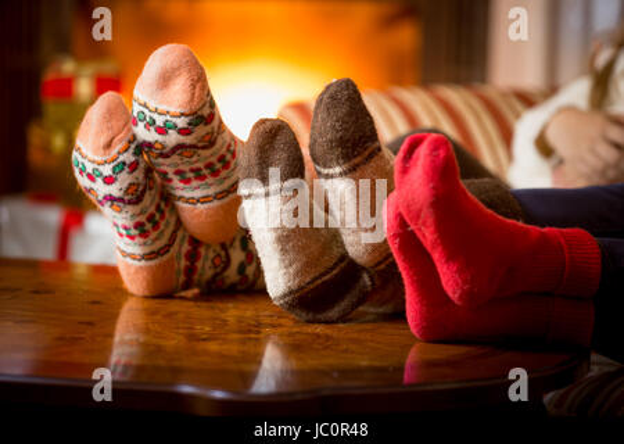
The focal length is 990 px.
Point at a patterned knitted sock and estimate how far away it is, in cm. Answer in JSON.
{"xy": [357, 174], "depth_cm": 114.0}
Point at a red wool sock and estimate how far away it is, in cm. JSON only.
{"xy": [486, 235], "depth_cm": 106.5}
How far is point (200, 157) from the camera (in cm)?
125.4
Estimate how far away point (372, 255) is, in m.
1.191
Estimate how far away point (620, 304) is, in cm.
112.5
